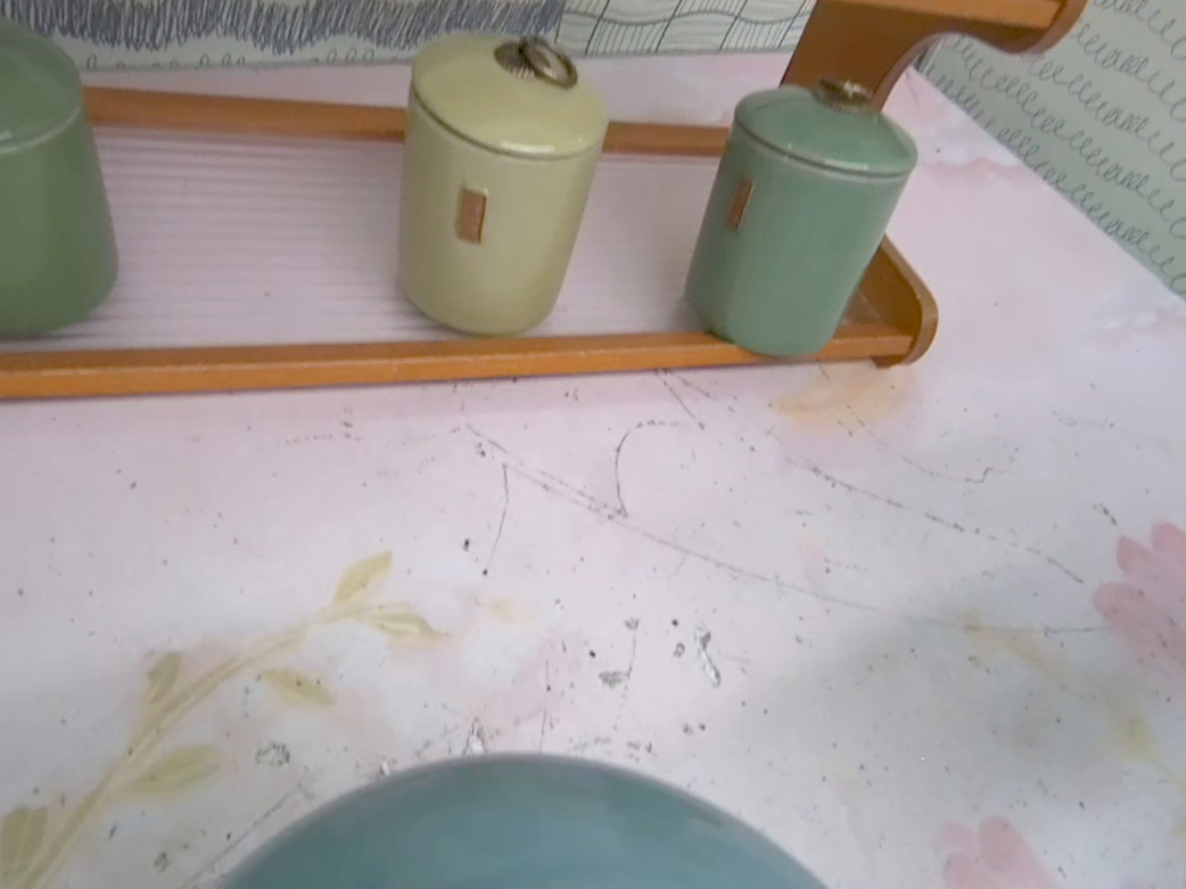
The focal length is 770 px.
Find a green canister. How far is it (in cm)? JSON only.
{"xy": [815, 165], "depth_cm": 30.7}
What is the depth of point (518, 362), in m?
0.335
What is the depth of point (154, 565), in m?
0.273
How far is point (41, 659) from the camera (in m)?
0.247
